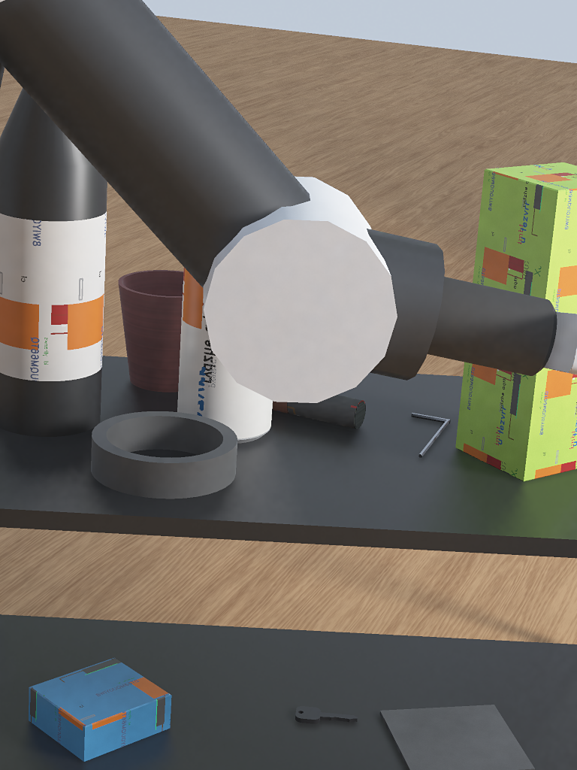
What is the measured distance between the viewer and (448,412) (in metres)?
1.22

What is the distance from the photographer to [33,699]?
1.20 m

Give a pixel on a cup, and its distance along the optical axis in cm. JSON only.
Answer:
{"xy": [152, 327], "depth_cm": 120.1}

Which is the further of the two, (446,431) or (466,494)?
(446,431)

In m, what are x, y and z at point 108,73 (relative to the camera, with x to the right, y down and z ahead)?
(-0.087, -0.150, 0.796)

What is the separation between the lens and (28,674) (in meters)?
1.28

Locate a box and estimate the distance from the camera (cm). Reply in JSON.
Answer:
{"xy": [536, 265], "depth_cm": 106.0}

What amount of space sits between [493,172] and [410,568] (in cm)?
55.0

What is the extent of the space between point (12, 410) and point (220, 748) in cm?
29.1

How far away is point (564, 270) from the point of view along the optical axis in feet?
3.48

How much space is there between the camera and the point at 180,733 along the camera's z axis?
120.9 cm

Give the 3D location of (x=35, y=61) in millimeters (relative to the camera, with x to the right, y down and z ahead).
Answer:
(-122, -156, 798)

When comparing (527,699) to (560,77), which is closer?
(527,699)

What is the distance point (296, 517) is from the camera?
1018mm

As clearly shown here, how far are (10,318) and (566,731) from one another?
0.52 metres

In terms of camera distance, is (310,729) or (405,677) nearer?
(310,729)

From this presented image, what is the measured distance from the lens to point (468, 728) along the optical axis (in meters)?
1.24

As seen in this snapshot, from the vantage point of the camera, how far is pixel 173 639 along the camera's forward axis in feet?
4.42

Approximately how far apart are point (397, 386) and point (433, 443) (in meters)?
0.12
